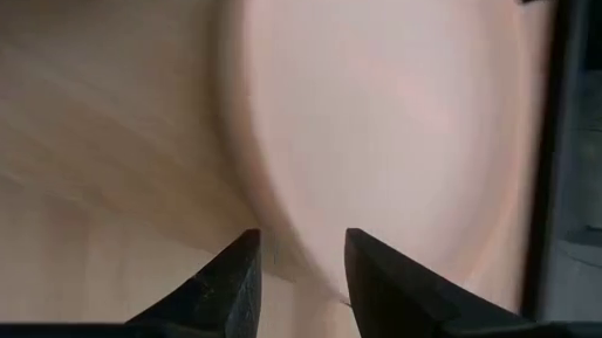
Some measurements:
Please report the distance between the lens and the surface at (551,280). [inches]
Somewhere near 15.0 in.
Range to the surface at (409,147)? [inches]
Roughly 7.7 in.
I want to know how far the surface at (60,92) is from the surface at (261,328). [inches]
Approximately 6.0 in.
